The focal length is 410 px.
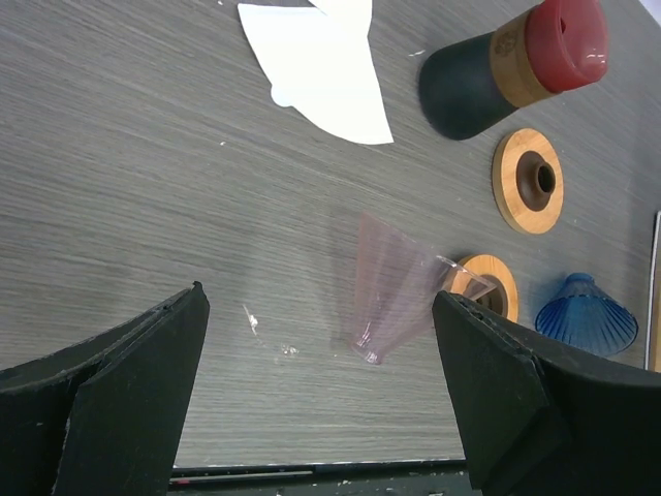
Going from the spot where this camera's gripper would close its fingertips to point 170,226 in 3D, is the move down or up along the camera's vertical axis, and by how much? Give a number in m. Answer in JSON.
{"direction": "up", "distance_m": 0.033}

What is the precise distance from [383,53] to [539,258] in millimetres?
295

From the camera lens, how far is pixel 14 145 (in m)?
0.221

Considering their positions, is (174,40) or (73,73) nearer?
(73,73)

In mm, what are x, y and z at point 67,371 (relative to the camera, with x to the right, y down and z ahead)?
(-48, 22, 73)

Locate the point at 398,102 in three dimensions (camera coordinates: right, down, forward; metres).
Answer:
(0.061, -0.134, 0.368)

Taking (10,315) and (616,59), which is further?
(616,59)

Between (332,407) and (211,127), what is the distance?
22.8cm

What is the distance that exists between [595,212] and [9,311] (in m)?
0.633

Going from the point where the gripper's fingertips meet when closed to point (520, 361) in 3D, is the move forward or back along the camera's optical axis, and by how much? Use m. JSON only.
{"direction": "back", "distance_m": 0.065}

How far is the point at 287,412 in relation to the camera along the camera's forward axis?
300 millimetres

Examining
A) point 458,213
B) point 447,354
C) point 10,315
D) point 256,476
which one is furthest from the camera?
point 458,213

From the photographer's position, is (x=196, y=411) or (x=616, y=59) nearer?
(x=196, y=411)

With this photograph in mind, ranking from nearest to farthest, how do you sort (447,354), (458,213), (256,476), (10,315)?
(447,354) → (10,315) → (256,476) → (458,213)

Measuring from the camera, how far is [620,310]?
1.401 feet

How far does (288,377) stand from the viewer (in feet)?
0.988

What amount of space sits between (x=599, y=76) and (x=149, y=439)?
1.183ft

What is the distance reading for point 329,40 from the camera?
0.331 m

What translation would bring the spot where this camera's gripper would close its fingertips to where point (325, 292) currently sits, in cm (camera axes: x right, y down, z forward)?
(-0.1, 1.6, 17.1)

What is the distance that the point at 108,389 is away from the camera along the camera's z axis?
7.9 centimetres

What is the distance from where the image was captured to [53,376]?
7.0 cm

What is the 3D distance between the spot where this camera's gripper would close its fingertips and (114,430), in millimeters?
81

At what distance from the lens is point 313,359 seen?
31.2 cm

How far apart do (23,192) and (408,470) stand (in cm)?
35.9

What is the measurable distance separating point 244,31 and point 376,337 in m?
0.256

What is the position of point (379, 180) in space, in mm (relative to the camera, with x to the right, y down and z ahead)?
(42, -61, 353)

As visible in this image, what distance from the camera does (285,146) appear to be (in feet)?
1.007
